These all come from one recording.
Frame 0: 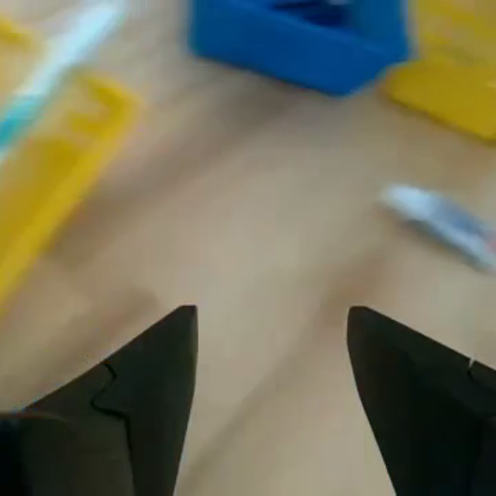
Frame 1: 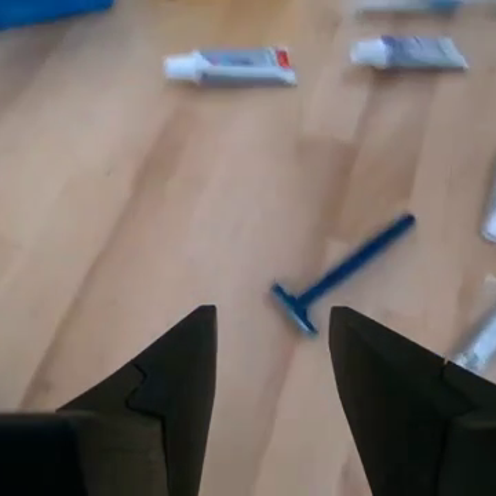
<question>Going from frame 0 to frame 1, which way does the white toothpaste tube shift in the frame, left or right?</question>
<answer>left</answer>
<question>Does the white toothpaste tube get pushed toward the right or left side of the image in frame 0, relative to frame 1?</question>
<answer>right</answer>
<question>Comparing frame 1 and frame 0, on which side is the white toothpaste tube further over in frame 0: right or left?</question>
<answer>right</answer>
